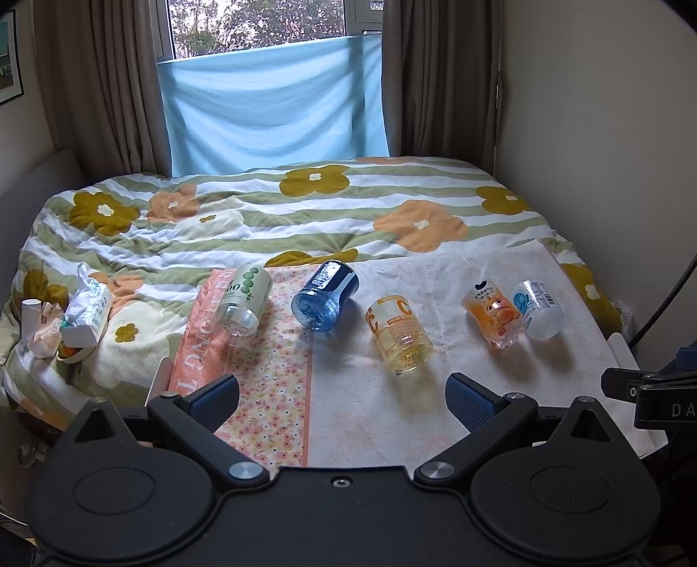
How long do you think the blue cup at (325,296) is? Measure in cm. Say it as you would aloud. Ten centimetres.
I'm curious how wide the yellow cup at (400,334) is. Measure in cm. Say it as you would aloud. Six centimetres.
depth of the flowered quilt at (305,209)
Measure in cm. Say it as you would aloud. One hundred three centimetres.
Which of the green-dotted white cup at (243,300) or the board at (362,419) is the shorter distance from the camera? The board.
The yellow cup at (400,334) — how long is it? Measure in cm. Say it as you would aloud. Nine centimetres.
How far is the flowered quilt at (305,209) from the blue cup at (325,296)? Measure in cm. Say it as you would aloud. Seventy centimetres.
